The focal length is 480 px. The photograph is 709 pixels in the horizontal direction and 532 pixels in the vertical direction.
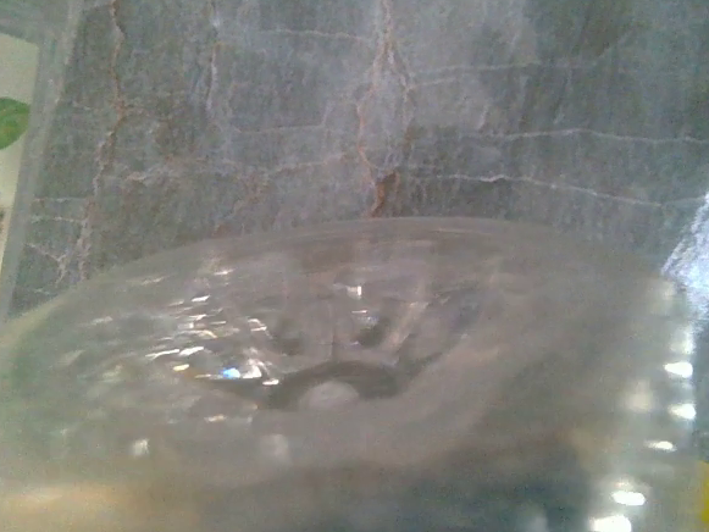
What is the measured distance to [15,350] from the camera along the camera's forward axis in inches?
3.95

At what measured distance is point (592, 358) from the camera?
8.3 cm

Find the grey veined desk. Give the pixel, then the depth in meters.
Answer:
(372,100), 0.086 meters

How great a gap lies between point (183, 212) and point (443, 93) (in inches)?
2.14

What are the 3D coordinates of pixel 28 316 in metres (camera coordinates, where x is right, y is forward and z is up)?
(-0.071, 0.103, -0.011)

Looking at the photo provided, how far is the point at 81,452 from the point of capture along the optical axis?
0.08 m

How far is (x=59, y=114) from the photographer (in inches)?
3.77

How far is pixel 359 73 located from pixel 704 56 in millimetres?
56

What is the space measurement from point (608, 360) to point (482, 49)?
0.191 ft

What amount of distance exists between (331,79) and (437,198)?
2.9 centimetres

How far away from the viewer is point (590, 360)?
0.08 meters

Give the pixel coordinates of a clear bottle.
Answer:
(334, 382)

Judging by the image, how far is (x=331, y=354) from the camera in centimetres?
8.6

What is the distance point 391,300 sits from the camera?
0.282ft

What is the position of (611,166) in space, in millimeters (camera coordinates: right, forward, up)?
(44, 82, 17)

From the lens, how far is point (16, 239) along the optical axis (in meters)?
0.10
